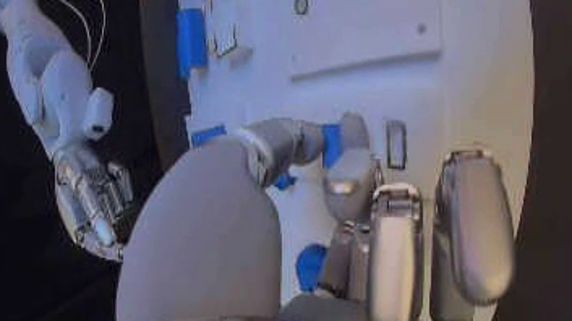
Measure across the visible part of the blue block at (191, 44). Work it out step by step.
Physical size ~ 6.0 cm
Edge pixels: (190, 8), (193, 67)
Size in pixels = sqrt((193 - 190)**2 + (67 - 8)**2) = 59 px
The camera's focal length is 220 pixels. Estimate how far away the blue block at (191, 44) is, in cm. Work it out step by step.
Depth = focal length * physical size / size in pixels = 220 * 6.0 / 59 = 22.4 cm
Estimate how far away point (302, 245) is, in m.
0.210
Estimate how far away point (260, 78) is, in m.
0.194
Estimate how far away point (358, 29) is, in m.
0.121
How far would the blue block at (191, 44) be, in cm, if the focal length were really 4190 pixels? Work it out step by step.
Depth = focal length * physical size / size in pixels = 4190 * 6.0 / 59 = 426.1 cm
